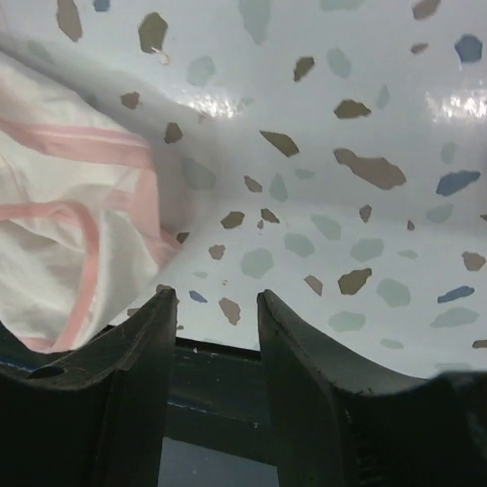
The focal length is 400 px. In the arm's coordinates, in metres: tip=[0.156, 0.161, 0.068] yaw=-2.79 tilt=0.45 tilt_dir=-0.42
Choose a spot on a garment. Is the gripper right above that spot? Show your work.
Garment: pixel (22, 198)
Going straight down, the gripper lands at: (257, 222)
Gap right in the picture ≈ -0.135 m
Gap up in the picture ≈ -0.002 m
Picture right, in the arm's axes = (cos(yaw), sin(yaw)) = (cos(-2.79), sin(-2.79)) = (-0.939, -0.344)
Picture up, in the arm's axes = (-sin(yaw), cos(yaw)) = (0.344, -0.939)
Move = gap right · picture right + gap up · picture up = -0.135 · (-0.939, -0.344) + (-0.002) · (0.344, -0.939) = (0.126, 0.048) m
New position = tip + move = (0.156, 0.161) + (0.126, 0.048) = (0.282, 0.209) m
Distance to move = √(0.126² + 0.048²) = 0.135 m
Lined up (within 0.02 m)? 0.135 ≥ 0.02, so no
